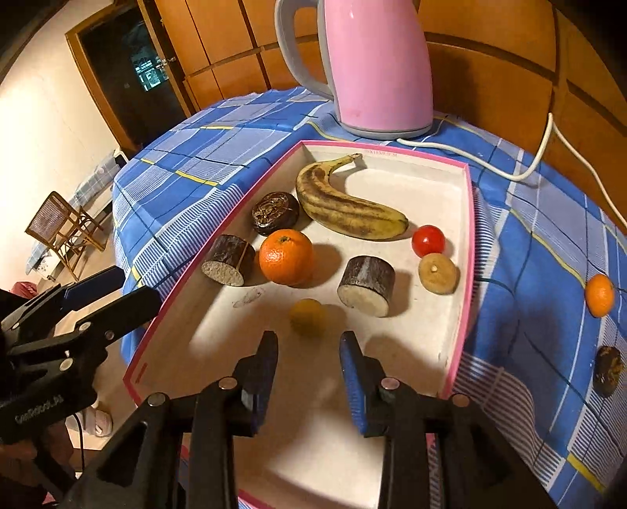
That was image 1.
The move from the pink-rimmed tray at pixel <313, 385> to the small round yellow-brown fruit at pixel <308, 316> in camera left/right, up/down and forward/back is 0.3 cm left, 4.1 cm up and 1.0 cm forward.
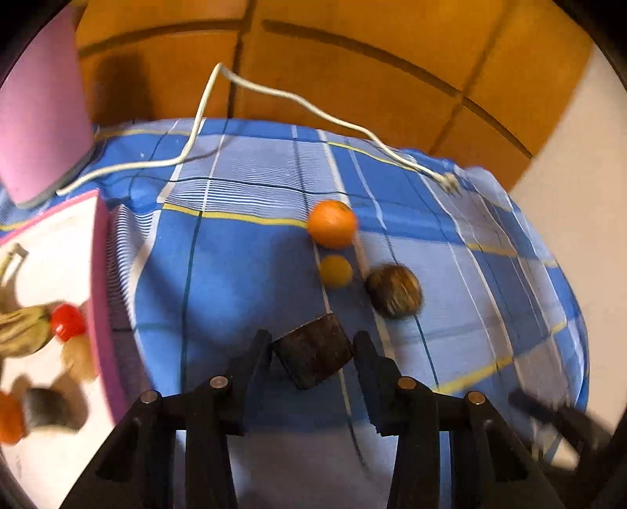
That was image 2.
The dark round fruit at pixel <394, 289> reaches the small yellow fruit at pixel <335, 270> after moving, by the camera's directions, 4.2 cm left, 1.4 cm up and 0.2 cm forward.
